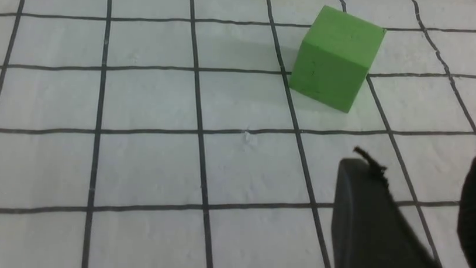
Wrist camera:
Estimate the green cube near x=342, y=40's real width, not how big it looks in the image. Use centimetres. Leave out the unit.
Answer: 3.4
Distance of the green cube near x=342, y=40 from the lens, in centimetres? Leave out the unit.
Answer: 26.0
